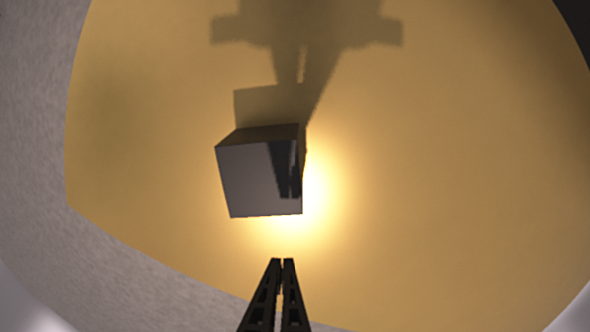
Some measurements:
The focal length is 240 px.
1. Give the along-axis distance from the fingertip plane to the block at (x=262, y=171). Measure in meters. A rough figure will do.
Approx. 0.04 m.
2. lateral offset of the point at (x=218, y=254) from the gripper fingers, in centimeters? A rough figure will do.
8 cm to the left, roughly.
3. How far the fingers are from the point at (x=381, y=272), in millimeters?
184 mm in a straight line.
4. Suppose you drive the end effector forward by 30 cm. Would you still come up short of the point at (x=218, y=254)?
No
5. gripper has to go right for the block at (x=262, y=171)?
No
